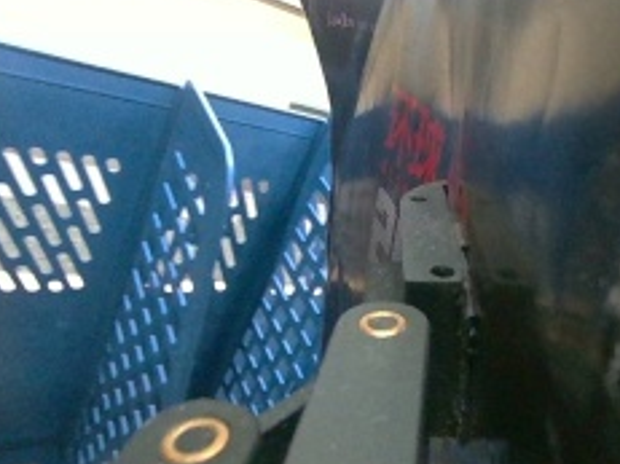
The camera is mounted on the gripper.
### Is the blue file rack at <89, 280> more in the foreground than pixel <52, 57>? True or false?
false

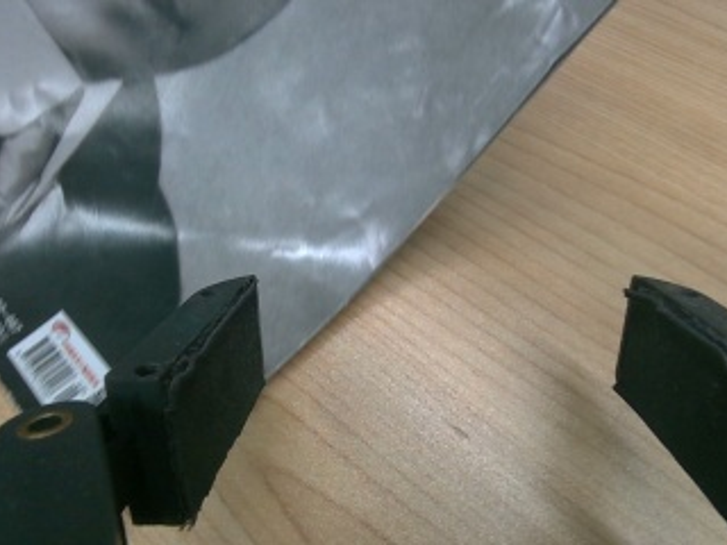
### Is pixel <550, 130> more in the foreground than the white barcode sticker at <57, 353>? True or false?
false

